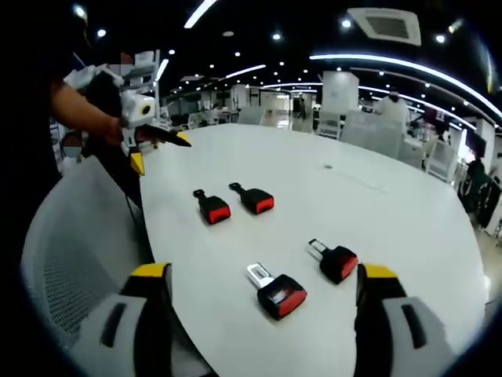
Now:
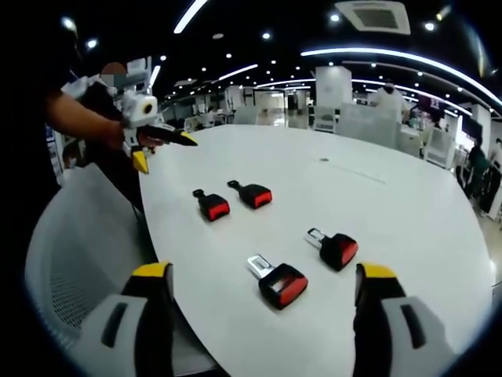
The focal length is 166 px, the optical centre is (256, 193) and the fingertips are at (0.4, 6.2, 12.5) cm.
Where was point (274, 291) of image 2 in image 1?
[273, 302]
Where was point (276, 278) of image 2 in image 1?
[275, 289]
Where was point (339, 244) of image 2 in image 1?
[339, 257]
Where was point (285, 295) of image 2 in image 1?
[284, 307]
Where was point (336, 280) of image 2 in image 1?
[335, 293]
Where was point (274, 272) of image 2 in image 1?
[274, 283]
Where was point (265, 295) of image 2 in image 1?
[263, 305]
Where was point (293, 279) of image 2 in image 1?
[292, 291]
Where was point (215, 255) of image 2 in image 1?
[213, 261]
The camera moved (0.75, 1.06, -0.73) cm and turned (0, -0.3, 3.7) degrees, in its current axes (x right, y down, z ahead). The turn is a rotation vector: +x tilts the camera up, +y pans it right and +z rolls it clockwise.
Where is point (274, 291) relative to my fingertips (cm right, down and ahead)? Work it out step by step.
In image 1: (273, 302)
Lens distortion: too large to triangulate
Estimated depth ≈ 16.3 cm
Right of the camera ≈ 2.1 cm
Down from the camera ≈ 11.1 cm
From the fingertips = (right, down, depth) - fingertips = (2.1, 11.1, 16.3) - (0.4, 6.2, 12.5) = (1.7, 4.9, 3.8) cm
Between the fingers? no
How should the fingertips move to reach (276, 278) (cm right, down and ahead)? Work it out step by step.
In image 1: (275, 289)
Lens distortion: too large to triangulate
Estimated depth ≈ 17.8 cm
Right of the camera ≈ 2.4 cm
Down from the camera ≈ 10.1 cm
From the fingertips = (right, down, depth) - fingertips = (2.4, 10.1, 17.8) - (0.4, 6.2, 12.5) = (2.0, 3.9, 5.3) cm
Between the fingers? no
